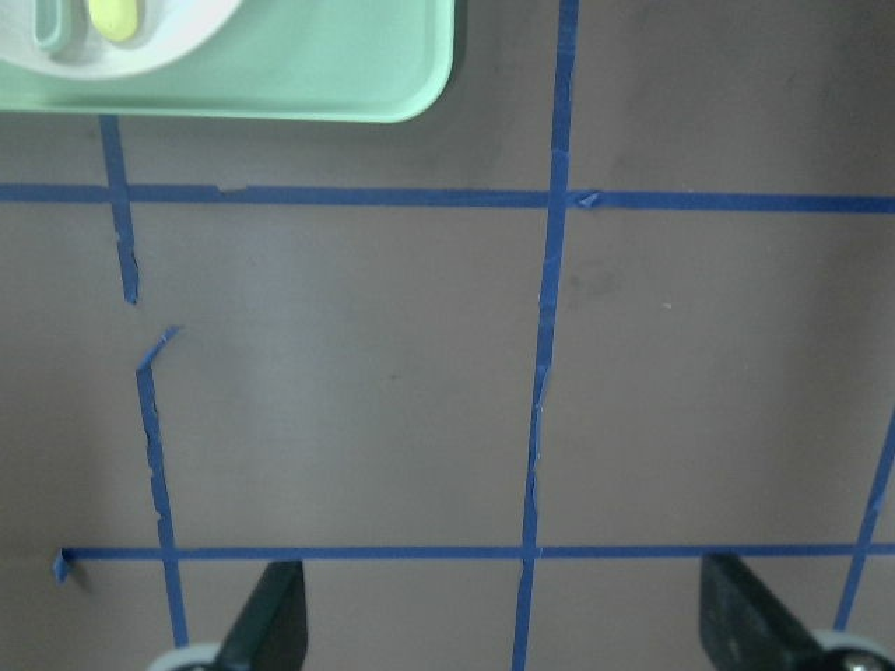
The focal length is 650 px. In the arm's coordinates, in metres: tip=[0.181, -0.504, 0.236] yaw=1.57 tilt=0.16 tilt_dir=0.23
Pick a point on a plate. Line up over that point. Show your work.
Plate: pixel (175, 27)
Going straight down, the gripper lands at: (457, 331)
Offset right in the image: about -0.137 m
Offset up in the image: about 0.167 m
Image right, in the arm's axes = (cos(yaw), sin(yaw)) = (cos(1.57), sin(1.57)) = (0.001, 1.000)
Image up, in the arm's axes = (-sin(yaw), cos(yaw)) = (-1.000, 0.001)
Move = offset right * image right + offset up * image up = -0.137 * (0.001, 1.000) + 0.167 * (-1.000, 0.001) = (-0.167, -0.137) m
Target = tip + move = (0.181, -0.504) + (-0.167, -0.137) = (0.014, -0.641) m
Distance to move = sqrt((-0.167)^2 + (-0.137)^2) = 0.216 m
Lined up before moving (within 0.02 m)? 0.216 >= 0.02, so no
